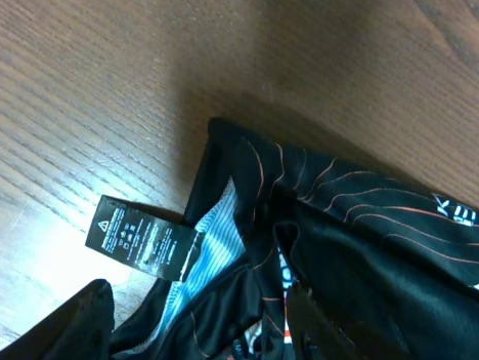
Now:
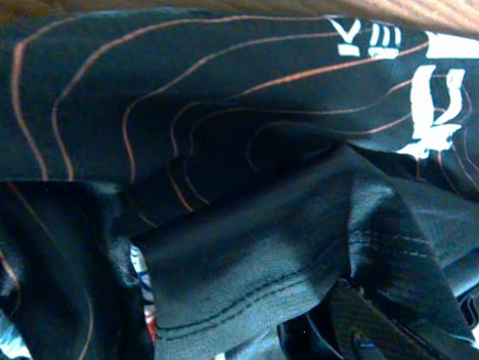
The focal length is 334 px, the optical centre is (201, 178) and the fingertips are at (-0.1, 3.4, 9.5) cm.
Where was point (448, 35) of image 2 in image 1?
out of view
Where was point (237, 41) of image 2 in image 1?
[388, 187]
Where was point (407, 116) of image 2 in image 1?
out of view
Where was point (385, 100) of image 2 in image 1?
[464, 247]
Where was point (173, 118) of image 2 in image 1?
[350, 208]
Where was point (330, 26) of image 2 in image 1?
[433, 197]
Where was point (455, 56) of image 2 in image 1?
out of view
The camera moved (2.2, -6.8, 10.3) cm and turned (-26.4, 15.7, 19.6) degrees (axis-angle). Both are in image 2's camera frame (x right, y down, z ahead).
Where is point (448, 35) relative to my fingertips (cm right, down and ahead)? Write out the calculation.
Same point in image 1: out of view, so can't triangulate
Estimated depth ≈ 11.5 cm
Right of the camera ≈ 8.7 cm
Down from the camera ≈ -5.0 cm
From the fingertips = (right, down, depth) - fingertips = (8.7, -5.0, 11.5) - (-0.1, 3.4, 9.5) = (8.8, -8.4, 2.0) cm
Is that point where the fingertips would close? no
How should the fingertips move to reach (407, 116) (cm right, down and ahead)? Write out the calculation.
Same point in image 1: out of view, so can't triangulate
Estimated depth ≈ 12.2 cm
Right of the camera = (x - centre x) · depth / focal length = (407 - 201) · 12.2 / 334 = 7.5 cm
Down from the camera = (y - centre y) · depth / focal length = (116 - 178) · 12.2 / 334 = -2.3 cm
From the fingertips = (right, down, depth) - fingertips = (7.5, -2.3, 12.2) - (-0.1, 3.4, 9.5) = (7.6, -5.7, 2.7) cm
Is that point where the fingertips would close? no
